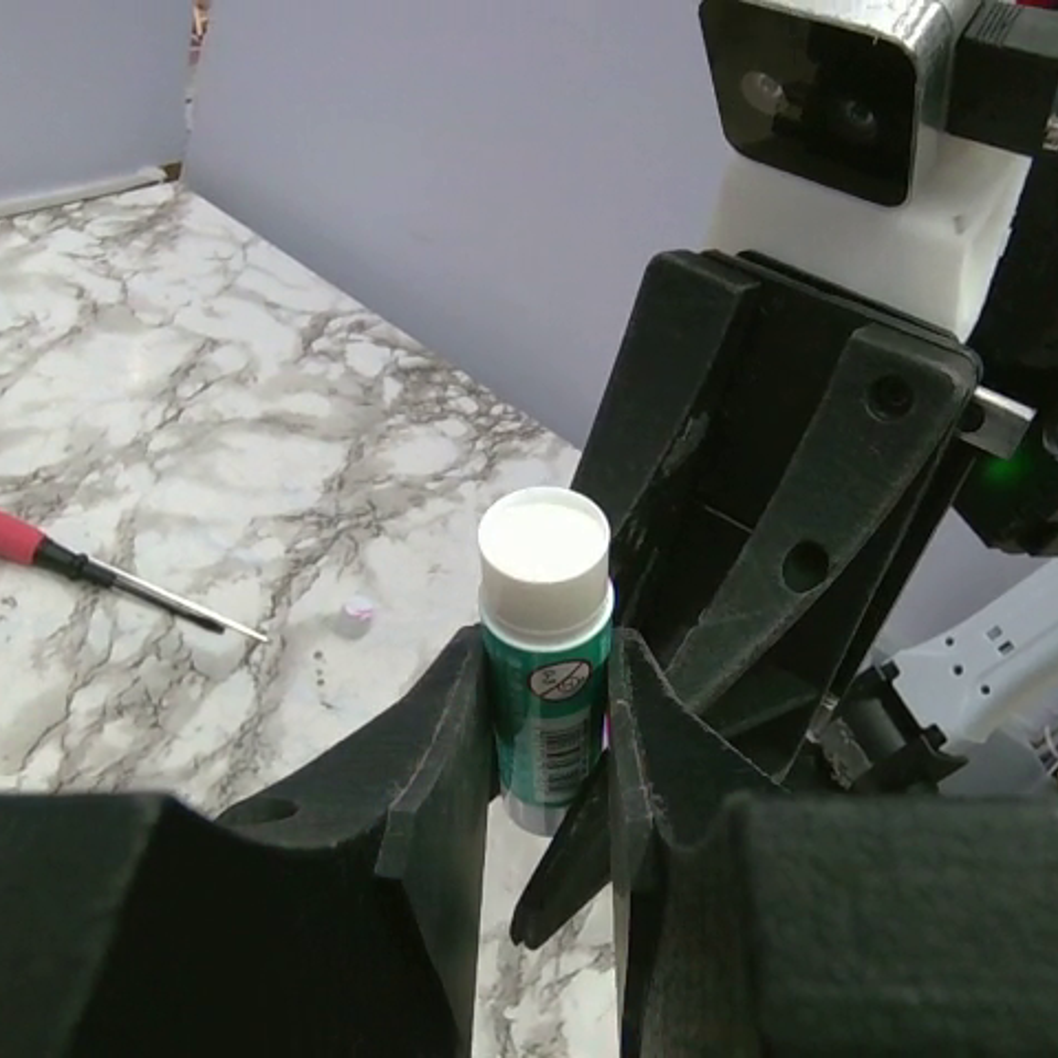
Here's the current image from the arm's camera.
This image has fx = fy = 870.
Q1. Between the teal label at (547, 693) and the green glue stick at (543, 538), what's the distance in cm?
A1. 2.6 cm

Q2. To pick up the green glue stick, how wide is it across in cm?
A2. 1.7 cm

Q3. What is the distance between the camera and the teal label in cm?
A3. 12.7 cm

